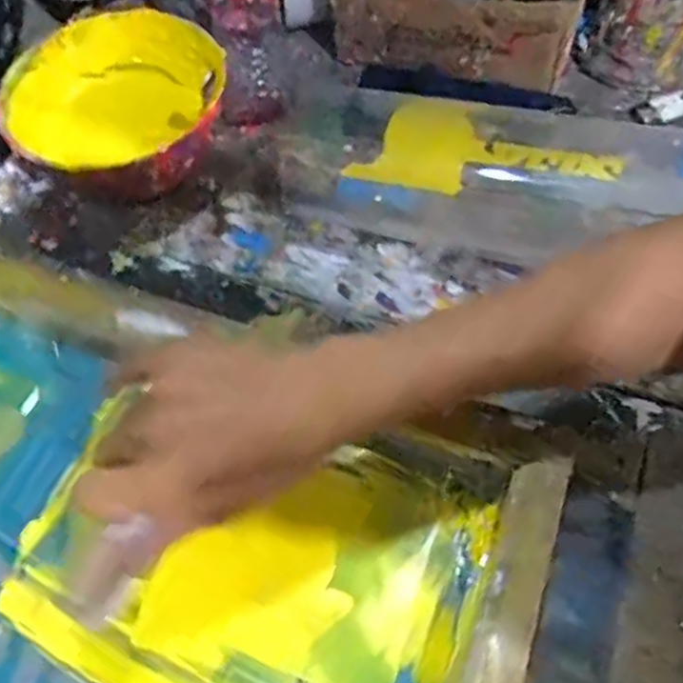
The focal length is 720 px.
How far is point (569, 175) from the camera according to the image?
562 millimetres

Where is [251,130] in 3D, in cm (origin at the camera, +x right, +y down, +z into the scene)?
(-7.9, -18.6, 62.0)

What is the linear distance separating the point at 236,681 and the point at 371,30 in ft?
1.637

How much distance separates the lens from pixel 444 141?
22.76 inches

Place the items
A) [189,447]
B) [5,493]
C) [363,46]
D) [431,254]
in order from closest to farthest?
[189,447]
[5,493]
[431,254]
[363,46]

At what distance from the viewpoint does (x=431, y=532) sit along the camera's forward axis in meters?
0.434

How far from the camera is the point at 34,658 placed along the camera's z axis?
0.418 meters

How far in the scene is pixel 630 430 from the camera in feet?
1.554

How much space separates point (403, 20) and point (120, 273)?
313 millimetres

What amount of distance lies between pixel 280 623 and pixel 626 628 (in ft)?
0.642

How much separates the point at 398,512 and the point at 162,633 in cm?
15.1

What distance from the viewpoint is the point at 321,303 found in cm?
52.9

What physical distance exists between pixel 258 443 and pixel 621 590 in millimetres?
242

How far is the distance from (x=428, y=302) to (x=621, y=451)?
0.161 m

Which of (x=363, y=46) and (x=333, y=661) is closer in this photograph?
(x=333, y=661)

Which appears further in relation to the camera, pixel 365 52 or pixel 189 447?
pixel 365 52

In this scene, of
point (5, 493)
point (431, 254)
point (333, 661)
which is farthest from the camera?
point (431, 254)

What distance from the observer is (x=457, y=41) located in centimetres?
59.2

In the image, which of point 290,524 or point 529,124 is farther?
point 529,124

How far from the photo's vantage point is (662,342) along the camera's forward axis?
1.132 ft

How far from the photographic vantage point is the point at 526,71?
0.598 m

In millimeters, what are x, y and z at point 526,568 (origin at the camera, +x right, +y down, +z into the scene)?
(101, 122, 406)

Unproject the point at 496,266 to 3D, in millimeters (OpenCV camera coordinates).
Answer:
(114, -56, 528)
